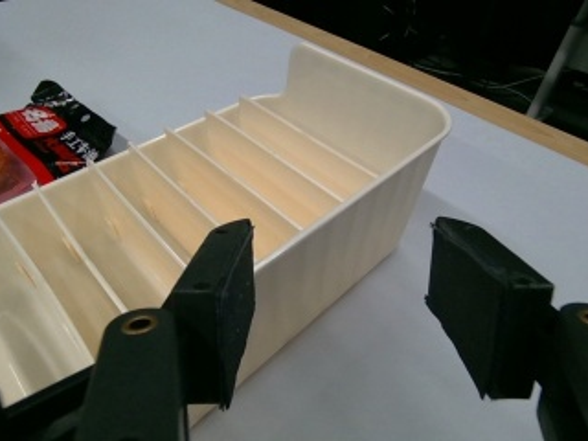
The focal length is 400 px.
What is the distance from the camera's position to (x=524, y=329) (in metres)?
0.068

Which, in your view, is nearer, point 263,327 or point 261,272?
point 261,272

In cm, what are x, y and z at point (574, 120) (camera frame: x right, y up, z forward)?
(118.0, 42.2, 162.3)

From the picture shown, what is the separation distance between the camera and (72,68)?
0.414 m

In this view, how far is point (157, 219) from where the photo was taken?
245 mm

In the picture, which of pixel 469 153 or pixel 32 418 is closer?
pixel 32 418

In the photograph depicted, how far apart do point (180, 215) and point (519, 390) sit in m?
0.178

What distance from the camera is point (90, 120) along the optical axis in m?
0.327

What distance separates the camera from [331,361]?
0.206 metres

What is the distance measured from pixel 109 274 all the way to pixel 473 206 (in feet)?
0.811

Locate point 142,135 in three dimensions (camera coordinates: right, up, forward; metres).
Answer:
(-0.126, 0.071, 0.338)

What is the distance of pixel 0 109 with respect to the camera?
0.360 meters

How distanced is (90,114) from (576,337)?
14.10 inches

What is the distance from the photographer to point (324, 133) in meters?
0.266

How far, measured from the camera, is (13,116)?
0.326 metres

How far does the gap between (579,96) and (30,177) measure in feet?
7.079

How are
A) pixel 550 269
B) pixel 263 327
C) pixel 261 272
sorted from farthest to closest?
pixel 550 269 → pixel 263 327 → pixel 261 272

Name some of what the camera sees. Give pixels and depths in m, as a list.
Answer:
- packet [4,146]: 0.299 m
- tray [353,228]: 0.171 m
